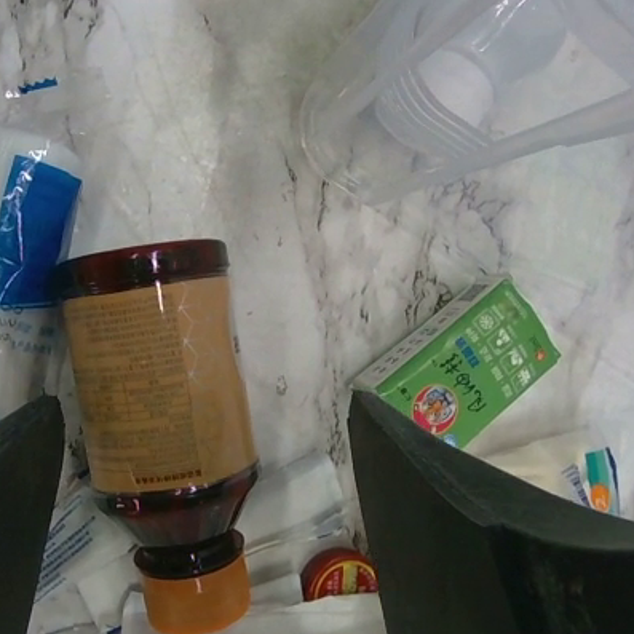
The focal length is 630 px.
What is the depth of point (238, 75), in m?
0.19
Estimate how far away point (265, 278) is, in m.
0.20
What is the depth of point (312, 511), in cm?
19.2
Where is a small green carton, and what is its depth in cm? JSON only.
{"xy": [460, 369], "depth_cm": 18.8}
